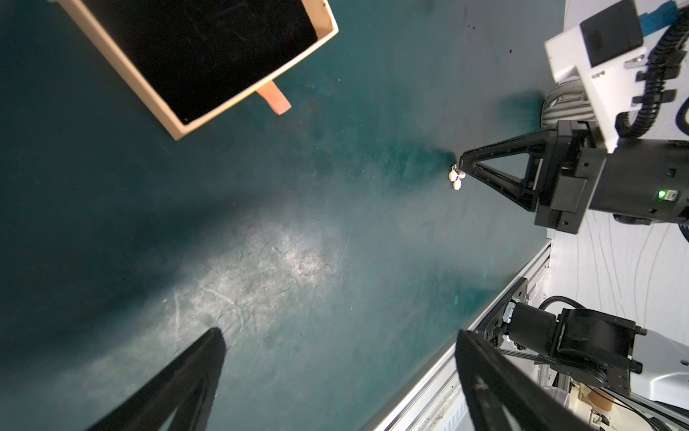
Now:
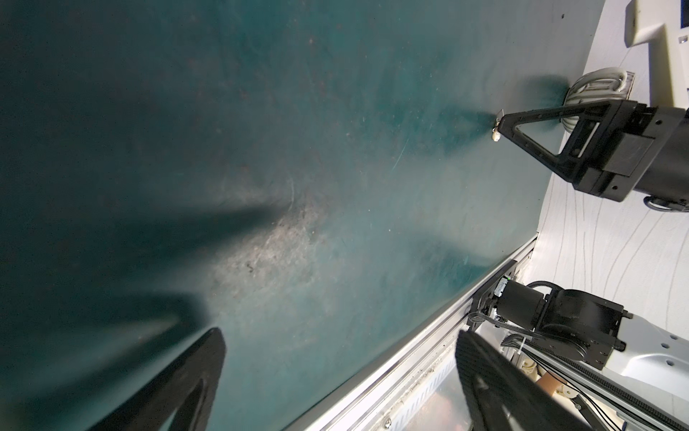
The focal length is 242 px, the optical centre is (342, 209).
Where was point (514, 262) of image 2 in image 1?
[523, 280]
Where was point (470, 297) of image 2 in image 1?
[476, 329]
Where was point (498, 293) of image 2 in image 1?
[507, 319]
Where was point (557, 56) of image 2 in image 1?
[516, 85]
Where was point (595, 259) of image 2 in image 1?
[617, 261]
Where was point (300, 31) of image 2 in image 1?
[219, 203]
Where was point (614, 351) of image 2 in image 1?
[631, 374]
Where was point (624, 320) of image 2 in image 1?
[638, 338]
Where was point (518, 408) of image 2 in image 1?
on the gripper
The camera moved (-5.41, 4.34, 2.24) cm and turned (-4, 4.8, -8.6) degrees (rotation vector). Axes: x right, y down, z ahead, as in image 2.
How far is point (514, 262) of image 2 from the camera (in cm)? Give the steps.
Match in image 1: (523, 280)
Lens distortion: small
Without the rotation = (523, 280) rotated by (4, -4.8, 8.6) degrees = (480, 281)
Parallax in x = 480 - 514 = -34 px
Pixels from centre = 480 - 342 = 138 px
Depth = (focal length * move right - pixels from centre * move ahead) / parallax = (242 * (-5.41) - 138 * 2.24) / (-34) = (-1309.22 - 309.12) / (-34) = -1618.34 / (-34) = 47.6 cm
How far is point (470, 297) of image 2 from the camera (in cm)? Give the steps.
Match in image 1: (476, 329)
Lens distortion: small, but non-square pixels can throw off triangulation
Depth: about 36.1 cm
